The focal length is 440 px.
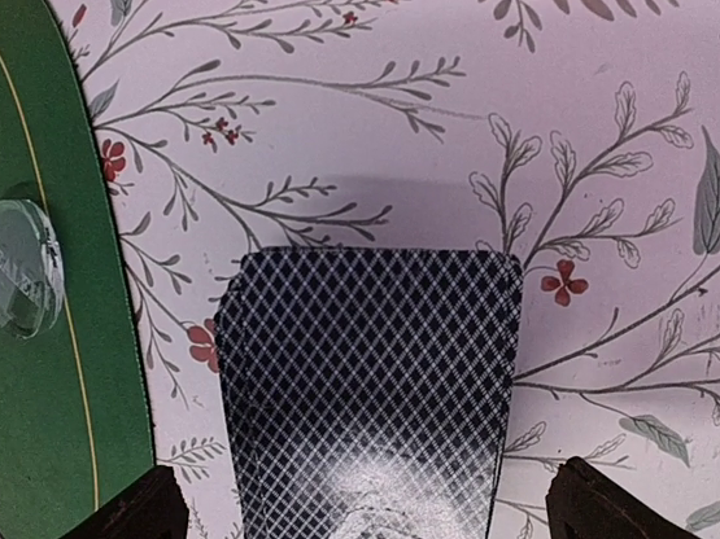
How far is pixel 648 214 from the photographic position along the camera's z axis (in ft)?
0.333

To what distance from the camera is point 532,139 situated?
0.349 ft

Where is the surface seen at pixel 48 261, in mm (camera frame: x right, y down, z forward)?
(-121, -3, 143)

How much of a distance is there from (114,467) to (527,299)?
6.97 inches

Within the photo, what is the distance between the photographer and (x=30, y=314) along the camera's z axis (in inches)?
5.83

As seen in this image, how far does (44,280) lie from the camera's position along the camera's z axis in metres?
0.143

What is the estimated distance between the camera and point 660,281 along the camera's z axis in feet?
0.338

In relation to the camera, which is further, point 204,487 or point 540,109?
point 204,487

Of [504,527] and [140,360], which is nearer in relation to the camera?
[504,527]

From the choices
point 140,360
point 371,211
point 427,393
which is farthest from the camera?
point 140,360

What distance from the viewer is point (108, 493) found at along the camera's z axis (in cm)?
16.5

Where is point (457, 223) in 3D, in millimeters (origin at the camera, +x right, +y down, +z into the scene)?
(26, -12, 114)

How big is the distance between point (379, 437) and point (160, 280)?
0.294ft

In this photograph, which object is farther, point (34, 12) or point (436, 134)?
point (34, 12)

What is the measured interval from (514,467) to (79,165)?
0.182 metres

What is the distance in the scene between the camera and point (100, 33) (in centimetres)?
13.2

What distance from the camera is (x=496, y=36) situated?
4.10 inches

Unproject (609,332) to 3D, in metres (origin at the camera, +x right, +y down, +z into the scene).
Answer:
(0.069, 0.018, 0.109)

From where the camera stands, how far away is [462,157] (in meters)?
0.112

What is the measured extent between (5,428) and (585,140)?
0.297 meters

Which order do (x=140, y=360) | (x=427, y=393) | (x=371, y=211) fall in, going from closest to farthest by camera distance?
(x=427, y=393) → (x=371, y=211) → (x=140, y=360)

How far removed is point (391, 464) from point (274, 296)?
1.93 inches

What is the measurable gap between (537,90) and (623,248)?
0.048 meters
